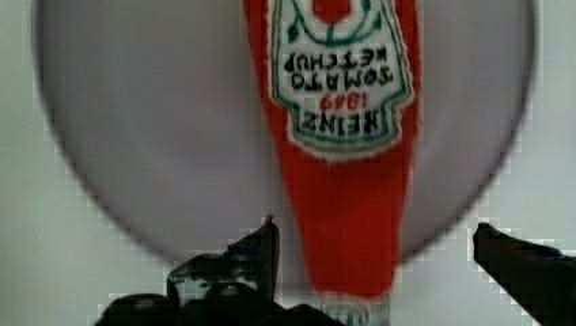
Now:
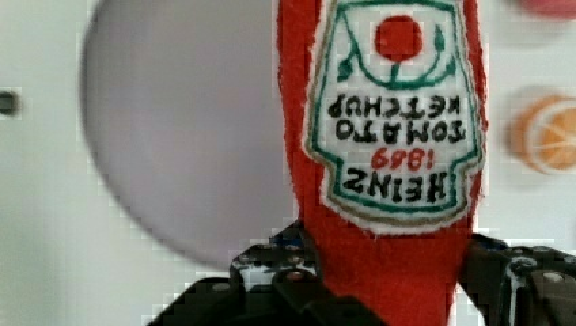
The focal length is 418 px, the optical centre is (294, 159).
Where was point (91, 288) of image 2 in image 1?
out of view
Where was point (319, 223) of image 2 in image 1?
moved
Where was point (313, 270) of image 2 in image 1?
on the gripper
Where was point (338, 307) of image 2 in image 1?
on the gripper
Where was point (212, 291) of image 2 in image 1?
on the gripper
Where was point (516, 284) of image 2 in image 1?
on the gripper
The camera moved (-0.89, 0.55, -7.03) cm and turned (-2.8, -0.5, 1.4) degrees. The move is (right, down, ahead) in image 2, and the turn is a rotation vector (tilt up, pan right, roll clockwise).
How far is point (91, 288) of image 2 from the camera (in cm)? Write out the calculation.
In image 1: out of view, so can't triangulate
Depth by eye ≈ 26.6 cm
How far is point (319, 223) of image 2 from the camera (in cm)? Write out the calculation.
In image 1: it moved, so can't triangulate
Depth by eye ≈ 13.9 cm
